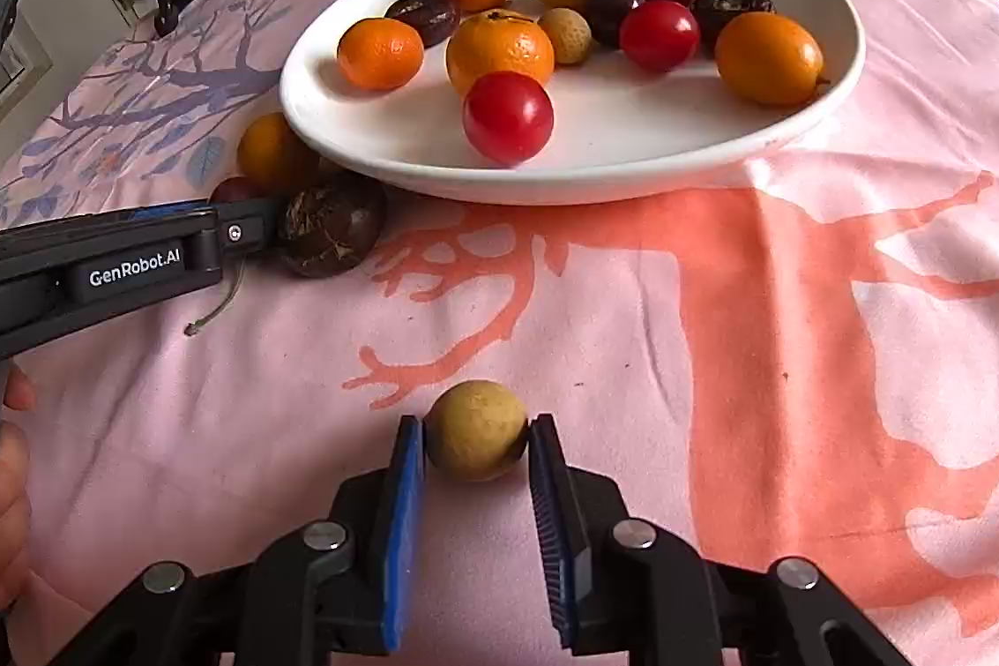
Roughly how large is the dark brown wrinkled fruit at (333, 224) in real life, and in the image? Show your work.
Real size ≈ 3.4 cm
Endpoints: (333, 175), (333, 275)
Size in pixels = 275 − 175 = 100 px
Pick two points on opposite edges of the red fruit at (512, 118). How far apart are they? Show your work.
Real size ≈ 2.9 cm
Endpoints: (463, 118), (553, 118)
Size in pixels = 553 − 463 = 90 px
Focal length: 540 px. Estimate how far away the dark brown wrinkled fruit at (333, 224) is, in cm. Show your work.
Depth = focal length × real size / size in pixels = 540 × 3.4 / 100 = 18.4 cm
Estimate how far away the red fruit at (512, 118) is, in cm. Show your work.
Depth = focal length × real size / size in pixels = 540 × 2.9 / 90 = 17.4 cm
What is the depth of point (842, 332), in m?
0.125
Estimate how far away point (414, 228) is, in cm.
18.8
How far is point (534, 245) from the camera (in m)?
0.170
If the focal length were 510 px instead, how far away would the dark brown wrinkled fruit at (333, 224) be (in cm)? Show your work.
Depth = focal length × real size / size in pixels = 510 × 3.4 / 100 = 17.3 cm
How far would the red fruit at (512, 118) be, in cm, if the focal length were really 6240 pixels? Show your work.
Depth = focal length × real size / size in pixels = 6240 × 2.9 / 90 = 201.1 cm
